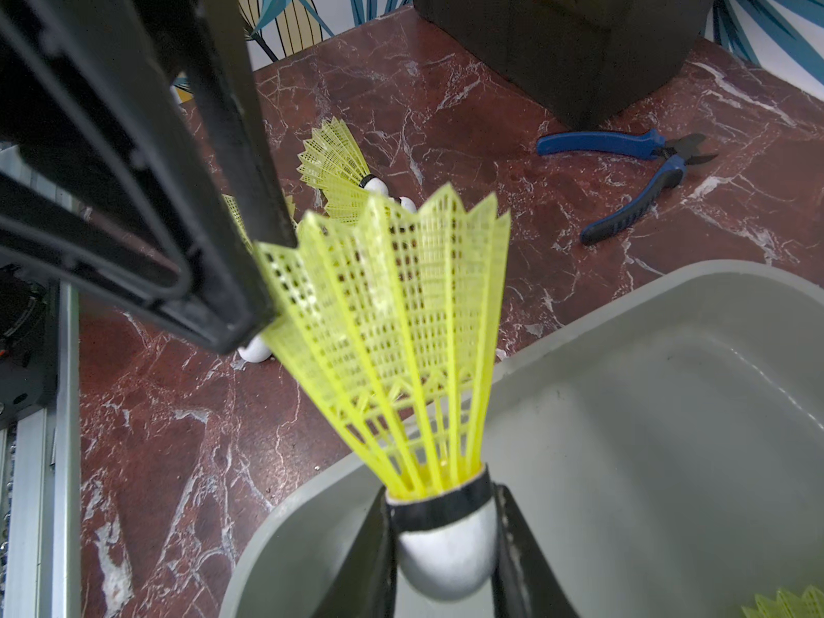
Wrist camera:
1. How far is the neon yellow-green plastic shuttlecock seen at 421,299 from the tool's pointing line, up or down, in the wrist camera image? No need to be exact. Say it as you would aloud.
Five centimetres up.
